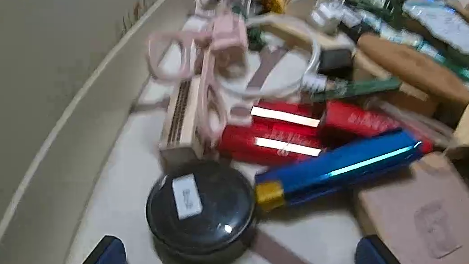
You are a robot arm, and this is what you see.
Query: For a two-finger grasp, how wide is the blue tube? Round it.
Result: ~0.02 meters
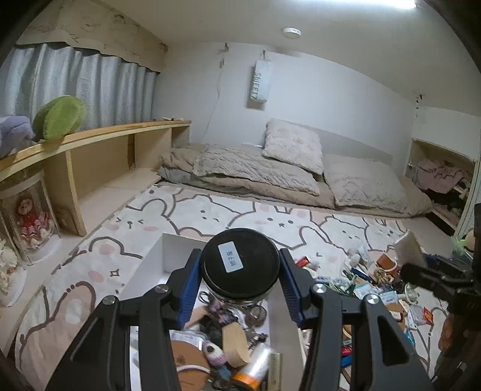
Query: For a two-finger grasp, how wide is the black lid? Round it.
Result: ~0.05 meters
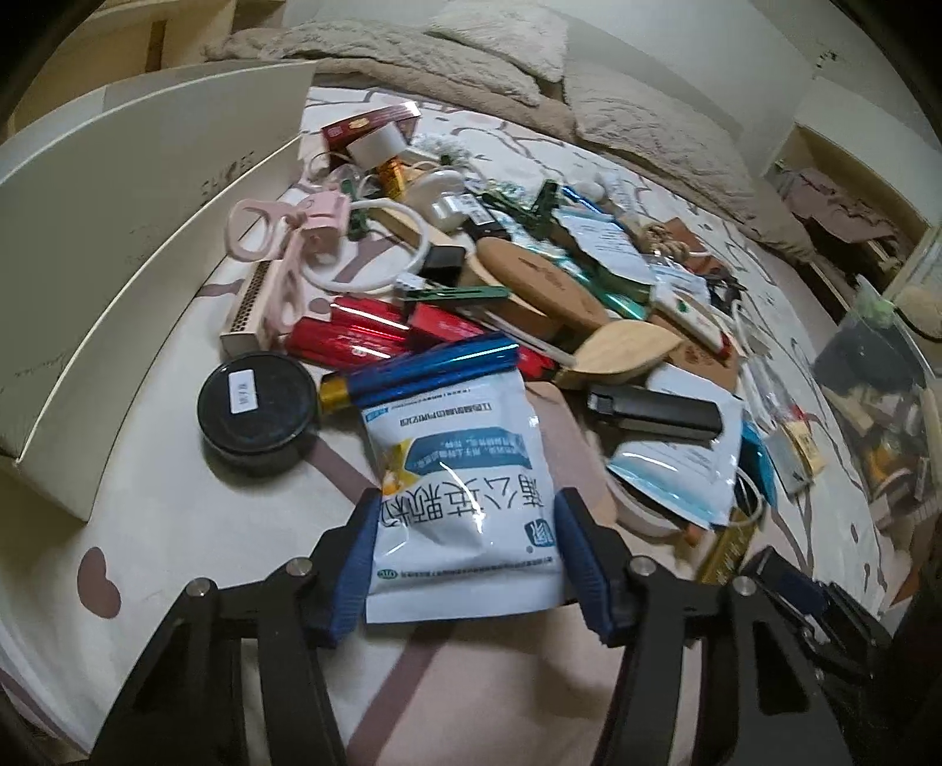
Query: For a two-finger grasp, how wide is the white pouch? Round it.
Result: ~0.06 meters
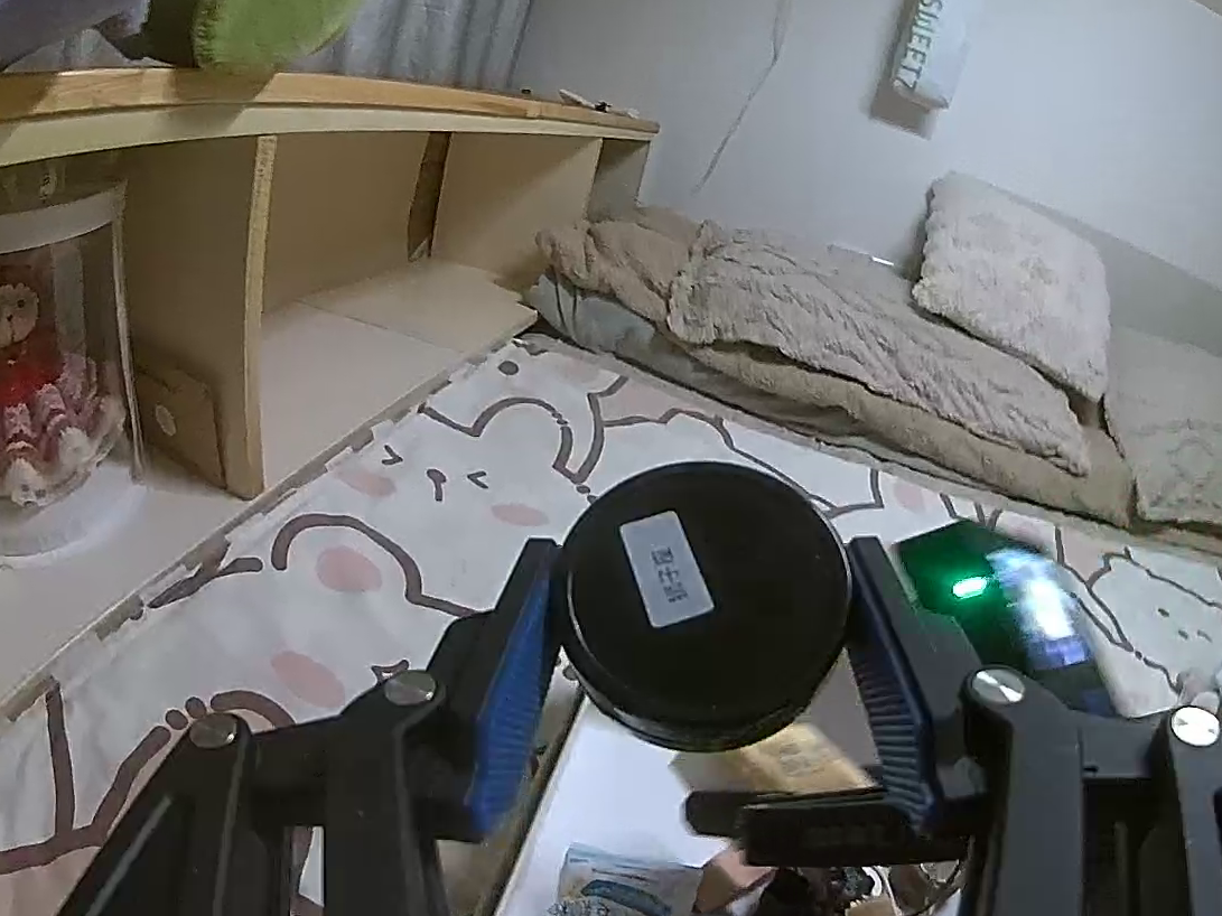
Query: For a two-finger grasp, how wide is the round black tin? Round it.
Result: ~0.05 meters
